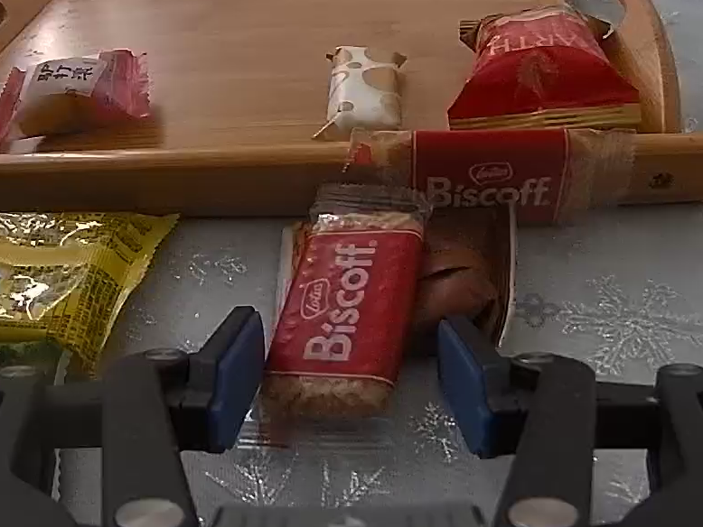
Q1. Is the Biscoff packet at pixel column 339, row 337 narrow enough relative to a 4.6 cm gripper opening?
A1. Yes.

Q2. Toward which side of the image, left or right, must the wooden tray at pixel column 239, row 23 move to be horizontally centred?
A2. Right.

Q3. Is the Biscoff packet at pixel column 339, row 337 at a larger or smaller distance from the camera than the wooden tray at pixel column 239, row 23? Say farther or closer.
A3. Closer.

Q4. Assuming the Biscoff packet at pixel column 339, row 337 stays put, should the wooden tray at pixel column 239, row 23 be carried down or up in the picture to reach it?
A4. Down.

